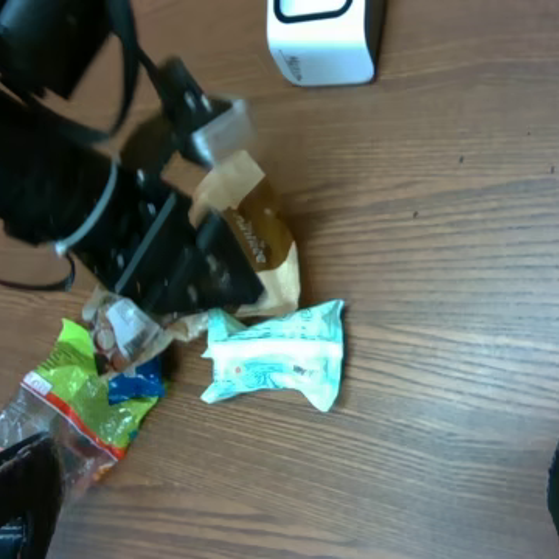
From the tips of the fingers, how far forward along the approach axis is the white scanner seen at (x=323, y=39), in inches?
15.1
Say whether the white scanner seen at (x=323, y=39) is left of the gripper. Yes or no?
no
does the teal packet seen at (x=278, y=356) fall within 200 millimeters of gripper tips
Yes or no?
no
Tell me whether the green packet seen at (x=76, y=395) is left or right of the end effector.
left
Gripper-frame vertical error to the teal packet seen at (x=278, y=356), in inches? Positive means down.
6.1
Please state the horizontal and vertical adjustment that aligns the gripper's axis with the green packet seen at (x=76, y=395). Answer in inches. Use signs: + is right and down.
-8.4, 8.8
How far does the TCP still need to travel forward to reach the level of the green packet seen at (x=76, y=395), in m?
0.308
